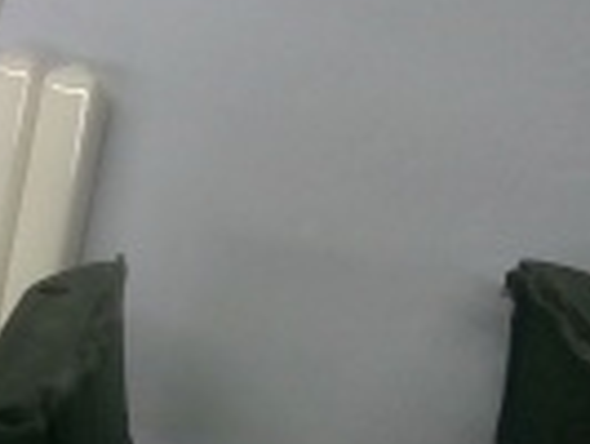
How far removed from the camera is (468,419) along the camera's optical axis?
0.11m

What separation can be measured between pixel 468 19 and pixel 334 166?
0.02 m

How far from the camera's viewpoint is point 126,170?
11.8cm

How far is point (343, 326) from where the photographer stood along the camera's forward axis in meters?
0.11

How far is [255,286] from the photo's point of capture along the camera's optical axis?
0.12m

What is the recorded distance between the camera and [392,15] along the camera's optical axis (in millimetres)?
119

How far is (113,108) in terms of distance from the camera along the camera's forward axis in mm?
119

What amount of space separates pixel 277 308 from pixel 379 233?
1.5 centimetres

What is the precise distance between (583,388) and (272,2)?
0.06 m

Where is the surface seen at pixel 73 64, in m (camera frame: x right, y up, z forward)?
(-0.028, 0.020, 0.121)

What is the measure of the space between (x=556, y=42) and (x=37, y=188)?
0.209 feet

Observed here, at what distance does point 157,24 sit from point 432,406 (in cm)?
5.7

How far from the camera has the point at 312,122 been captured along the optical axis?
4.62 inches

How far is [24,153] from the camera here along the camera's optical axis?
0.12 meters

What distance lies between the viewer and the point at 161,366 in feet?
0.38

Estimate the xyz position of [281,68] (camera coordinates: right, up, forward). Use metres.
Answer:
(-0.002, 0.019, 0.119)

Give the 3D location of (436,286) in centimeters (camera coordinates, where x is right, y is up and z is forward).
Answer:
(1.6, -0.8, 11.3)
